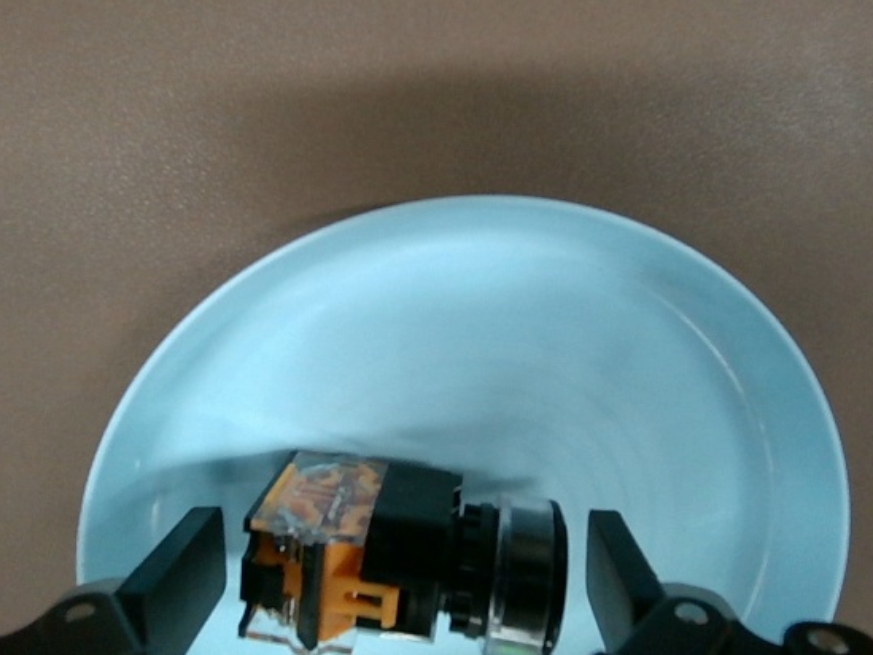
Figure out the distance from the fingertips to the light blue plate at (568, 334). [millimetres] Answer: 71 mm.
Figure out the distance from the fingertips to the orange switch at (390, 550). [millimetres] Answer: 41 mm.
